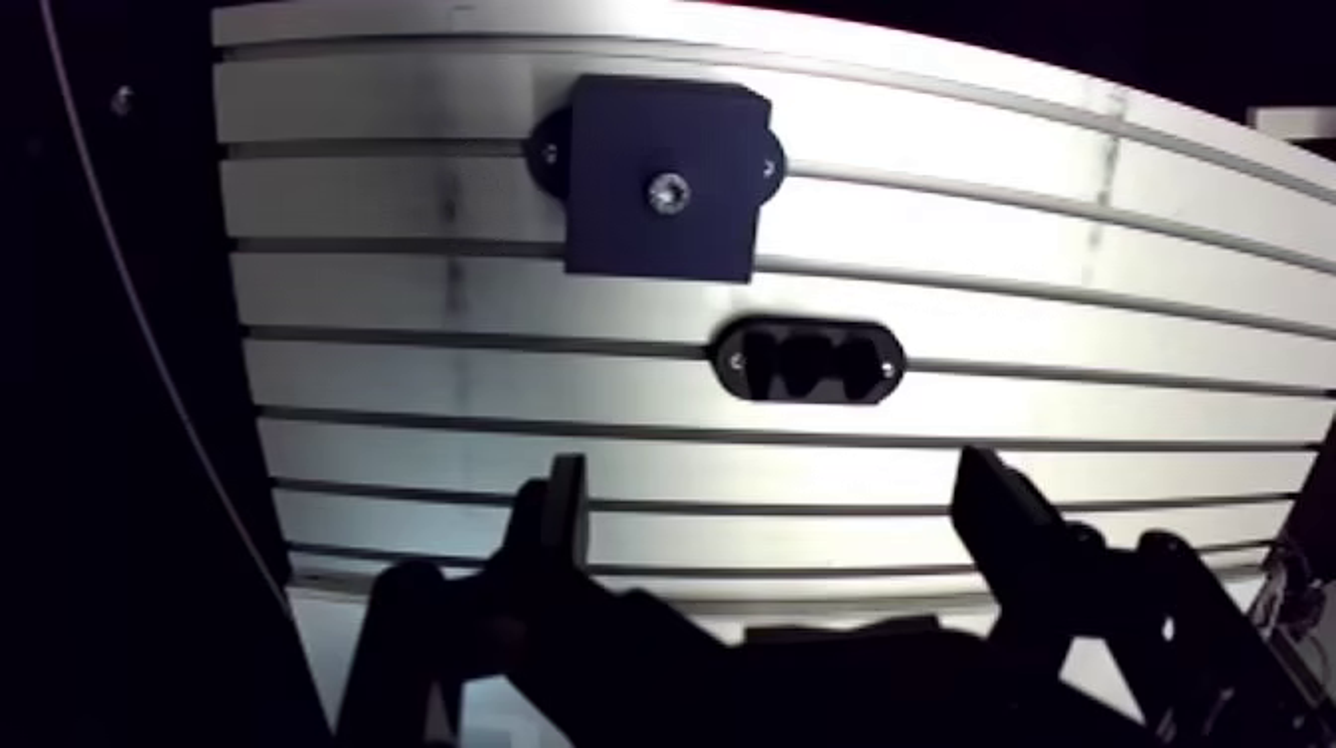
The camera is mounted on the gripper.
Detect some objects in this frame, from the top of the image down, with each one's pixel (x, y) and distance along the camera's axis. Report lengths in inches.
- dark blue block: [625, 132]; 10.7 in
- black oval socket: [756, 359]; 15.0 in

